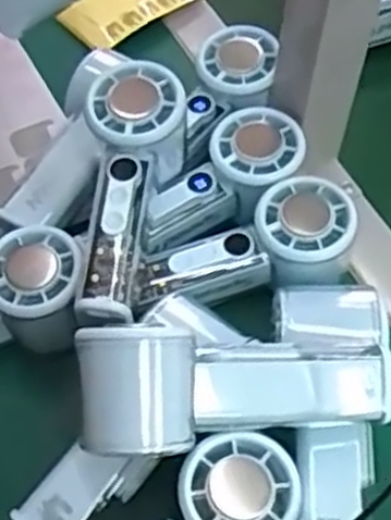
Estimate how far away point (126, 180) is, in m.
0.440
